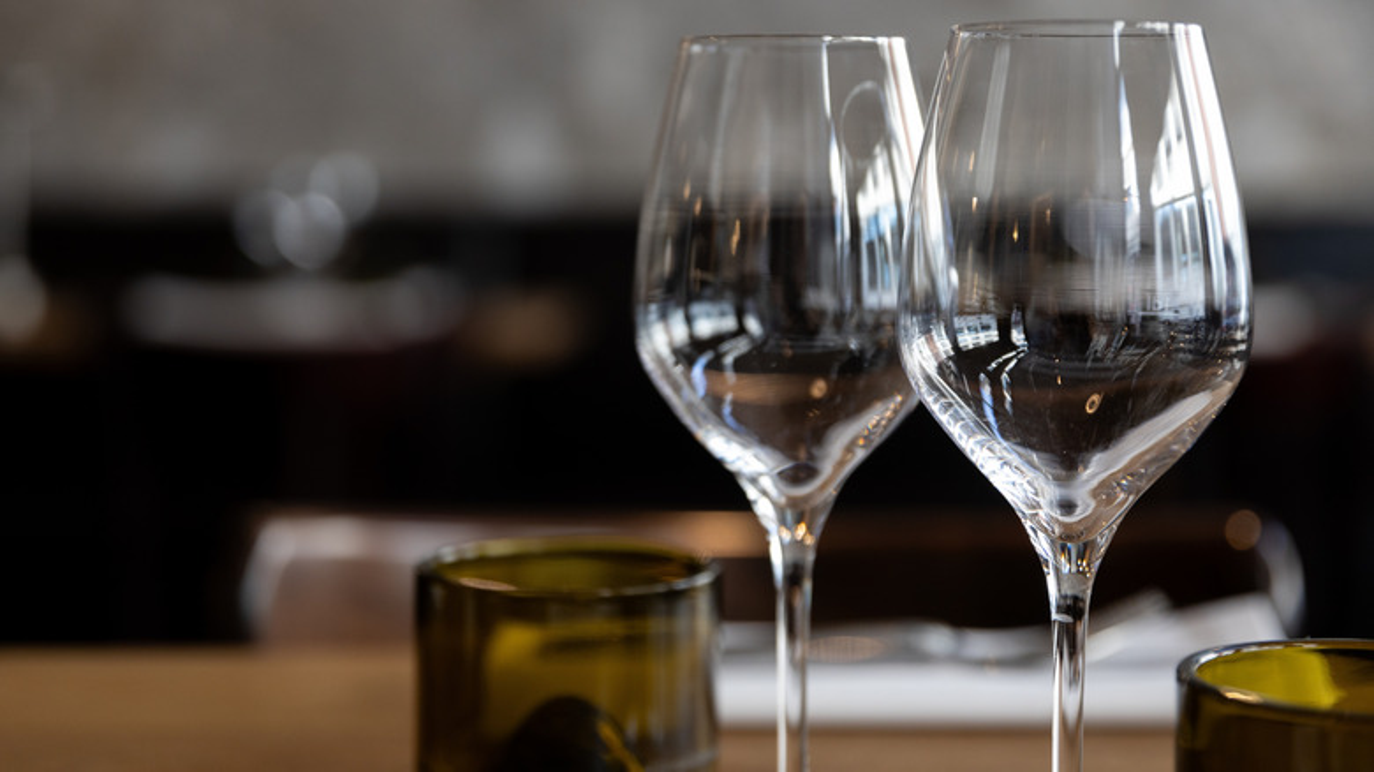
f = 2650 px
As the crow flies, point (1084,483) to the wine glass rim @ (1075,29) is 11.6 cm.
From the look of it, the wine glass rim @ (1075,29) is 67.0 cm from the camera.
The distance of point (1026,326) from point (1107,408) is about 2.9 cm.
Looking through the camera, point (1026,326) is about 67.4 cm away.
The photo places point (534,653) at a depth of 76.1 cm.
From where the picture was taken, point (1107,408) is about 67.4 cm away.
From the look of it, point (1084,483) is 68.1 cm from the camera.
